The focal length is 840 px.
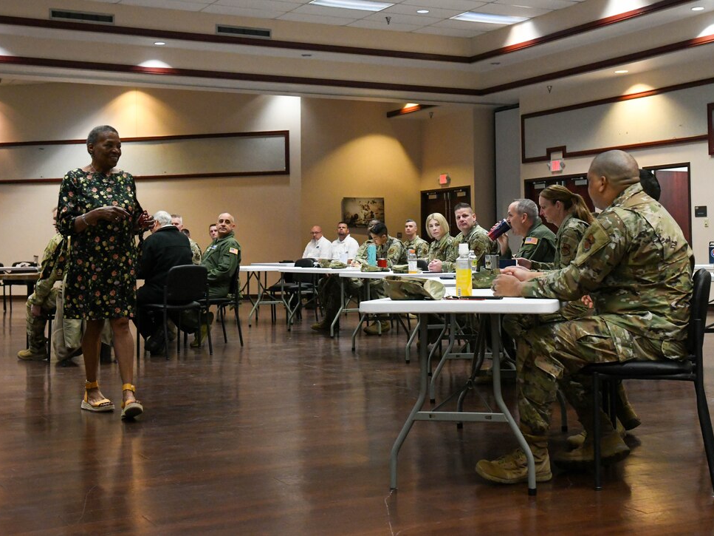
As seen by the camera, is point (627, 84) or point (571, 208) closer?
point (571, 208)

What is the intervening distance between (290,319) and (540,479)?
6536mm

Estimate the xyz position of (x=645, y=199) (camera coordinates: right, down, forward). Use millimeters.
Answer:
(1082, -257, 3160)

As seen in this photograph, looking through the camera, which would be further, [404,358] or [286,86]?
[286,86]

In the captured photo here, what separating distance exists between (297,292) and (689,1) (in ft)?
17.8

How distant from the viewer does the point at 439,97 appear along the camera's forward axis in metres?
13.2

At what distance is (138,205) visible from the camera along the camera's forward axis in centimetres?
448

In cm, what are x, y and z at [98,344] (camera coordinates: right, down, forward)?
(-143, 42, 461)

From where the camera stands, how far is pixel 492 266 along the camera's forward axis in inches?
150

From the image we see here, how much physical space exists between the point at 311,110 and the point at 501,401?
11.8 metres

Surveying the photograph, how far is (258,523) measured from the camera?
2724 mm

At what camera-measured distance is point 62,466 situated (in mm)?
3472

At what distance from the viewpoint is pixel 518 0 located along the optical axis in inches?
411

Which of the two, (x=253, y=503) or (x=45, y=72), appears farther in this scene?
(x=45, y=72)

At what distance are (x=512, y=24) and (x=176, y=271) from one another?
702cm

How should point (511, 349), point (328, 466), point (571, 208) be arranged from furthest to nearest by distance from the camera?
point (511, 349), point (571, 208), point (328, 466)

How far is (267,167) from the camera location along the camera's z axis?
14316 millimetres

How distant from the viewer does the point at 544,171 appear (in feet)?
43.0

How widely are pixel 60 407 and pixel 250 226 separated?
9.75 m

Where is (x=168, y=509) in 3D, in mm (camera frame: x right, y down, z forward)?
(-646, 829, 2870)

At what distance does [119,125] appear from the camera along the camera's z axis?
14.4 meters

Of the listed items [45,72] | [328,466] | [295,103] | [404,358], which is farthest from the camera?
[295,103]

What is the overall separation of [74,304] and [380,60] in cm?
868
